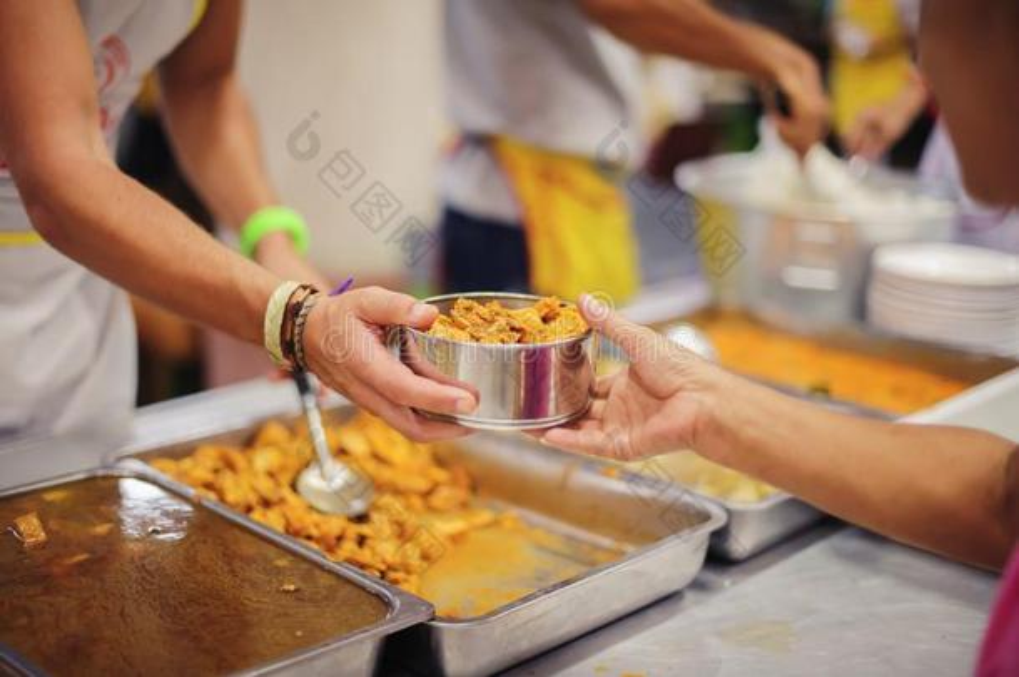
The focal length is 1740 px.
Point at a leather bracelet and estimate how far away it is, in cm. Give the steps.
Position in the image: (293, 323)
Edges: (284, 365), (303, 285)
Size in the image = √((303 - 284)² + (365 - 285)²) = 82 px
Physical size ≈ 6.4 cm
Depth = focal length · physical size / size in the image = 1740 · 6.4 / 82 = 135.8 cm
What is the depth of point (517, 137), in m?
2.19
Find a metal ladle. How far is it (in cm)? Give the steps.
Position in the image: (326, 468)
Edges: (294, 371), (348, 515)
Size in the image = √((348 - 294)² + (515 - 371)²) = 154 px
Physical size ≈ 13.2 cm
Depth = focal length · physical size / size in the image = 1740 · 13.2 / 154 = 149.1 cm
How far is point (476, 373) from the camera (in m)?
1.27
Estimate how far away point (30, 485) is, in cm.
142.9
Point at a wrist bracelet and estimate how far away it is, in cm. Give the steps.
Position in the image: (276, 320)
Edges: (273, 360), (283, 283)
Size in the image = √((283 - 273)² + (360 - 283)²) = 78 px
Physical size ≈ 6.0 cm
Depth = focal length · physical size / size in the image = 1740 · 6.0 / 78 = 133.8 cm
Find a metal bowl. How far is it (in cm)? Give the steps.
Position in the image: (506, 371)
Edges: (400, 345), (590, 393)
Size in the image = √((590 - 400)² + (393 - 345)²) = 196 px
Physical size ≈ 14.4 cm
Depth = focal length · physical size / size in the image = 1740 · 14.4 / 196 = 127.8 cm
